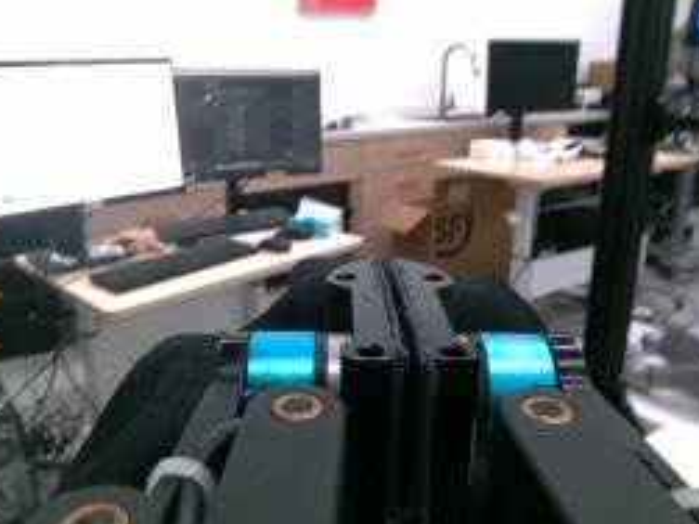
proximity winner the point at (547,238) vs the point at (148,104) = The point at (148,104)
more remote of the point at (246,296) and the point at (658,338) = The point at (658,338)
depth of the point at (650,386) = 6.8 ft
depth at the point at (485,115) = 11.0 ft
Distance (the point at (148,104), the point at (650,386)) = 6.0 ft
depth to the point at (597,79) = 13.6 ft
